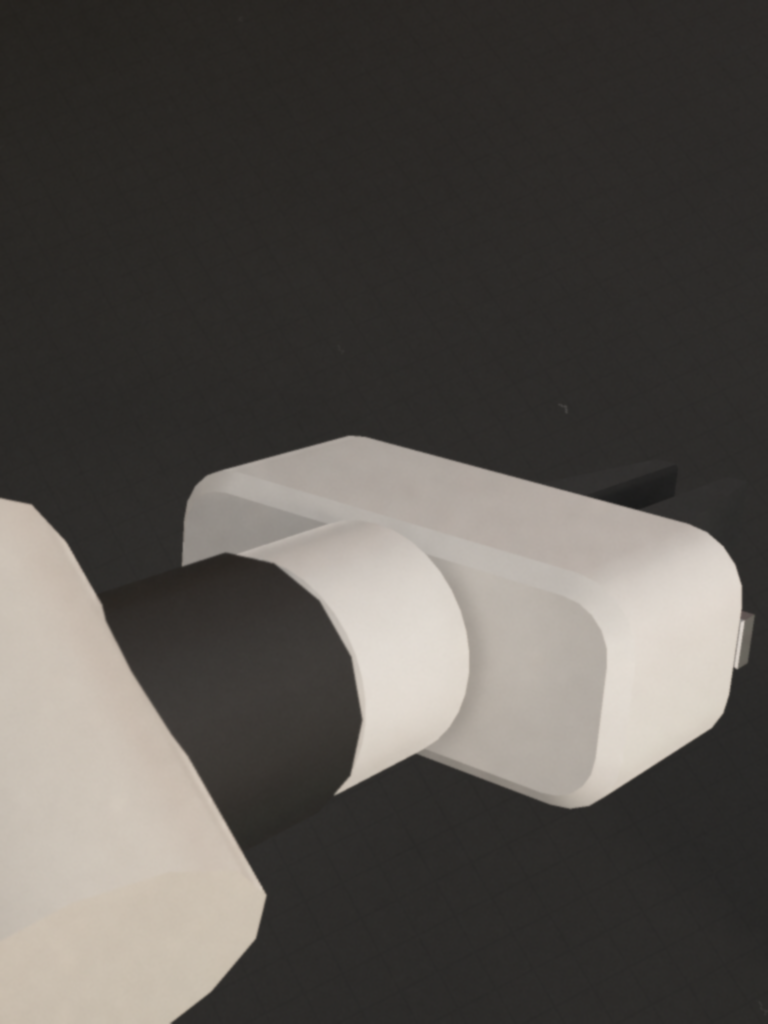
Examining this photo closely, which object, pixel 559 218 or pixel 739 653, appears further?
pixel 559 218

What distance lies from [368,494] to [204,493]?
0.122 feet

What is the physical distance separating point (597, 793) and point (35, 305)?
15.32 inches

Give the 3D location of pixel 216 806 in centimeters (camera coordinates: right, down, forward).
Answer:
(-2.8, 4.9, 30.3)

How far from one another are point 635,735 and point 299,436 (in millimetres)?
309

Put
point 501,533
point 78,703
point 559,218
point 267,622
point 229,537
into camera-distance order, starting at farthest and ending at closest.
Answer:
point 559,218
point 229,537
point 501,533
point 267,622
point 78,703

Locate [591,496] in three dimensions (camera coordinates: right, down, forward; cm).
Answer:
(5.2, -0.4, 45.8)

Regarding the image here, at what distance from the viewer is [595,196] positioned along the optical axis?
2.306 ft

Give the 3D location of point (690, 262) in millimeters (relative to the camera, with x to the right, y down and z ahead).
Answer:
(114, -93, 684)

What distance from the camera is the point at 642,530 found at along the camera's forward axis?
38.0 cm

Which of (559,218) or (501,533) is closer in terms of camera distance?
(501,533)

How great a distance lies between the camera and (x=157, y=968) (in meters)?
0.282

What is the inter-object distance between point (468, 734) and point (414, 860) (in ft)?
0.660

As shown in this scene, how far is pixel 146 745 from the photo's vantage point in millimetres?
276

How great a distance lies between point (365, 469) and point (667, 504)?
0.088m

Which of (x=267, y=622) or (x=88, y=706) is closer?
(x=88, y=706)

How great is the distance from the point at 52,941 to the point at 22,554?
65 millimetres

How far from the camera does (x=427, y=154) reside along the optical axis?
717 mm

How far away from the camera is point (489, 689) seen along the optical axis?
1.194ft

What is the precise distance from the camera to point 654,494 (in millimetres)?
488

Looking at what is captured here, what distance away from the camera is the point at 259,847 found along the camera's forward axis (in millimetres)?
564

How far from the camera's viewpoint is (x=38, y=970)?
259 mm

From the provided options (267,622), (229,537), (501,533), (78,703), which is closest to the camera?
(78,703)
